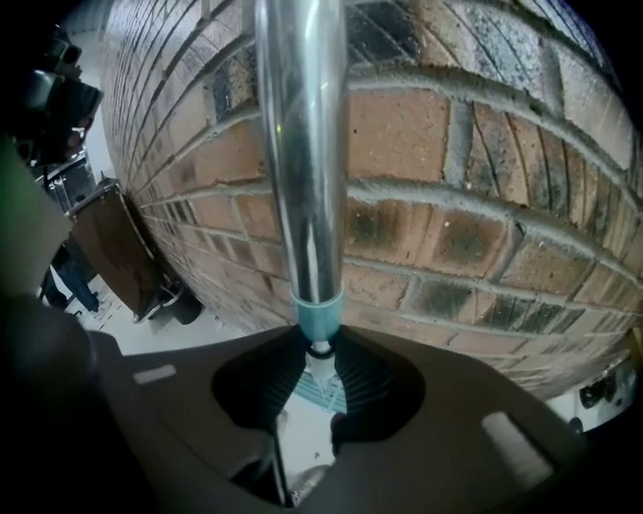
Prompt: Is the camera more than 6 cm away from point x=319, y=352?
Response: yes

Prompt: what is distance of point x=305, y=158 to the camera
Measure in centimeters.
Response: Approximately 4.6 cm.

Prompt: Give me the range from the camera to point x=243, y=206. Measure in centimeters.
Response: 14.5 cm from the camera.

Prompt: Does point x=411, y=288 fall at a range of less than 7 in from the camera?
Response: yes

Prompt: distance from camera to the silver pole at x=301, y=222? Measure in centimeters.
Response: The depth is 5.8 cm.

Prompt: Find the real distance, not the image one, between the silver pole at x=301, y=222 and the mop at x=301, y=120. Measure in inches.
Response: Somewhere around 1.4 in.

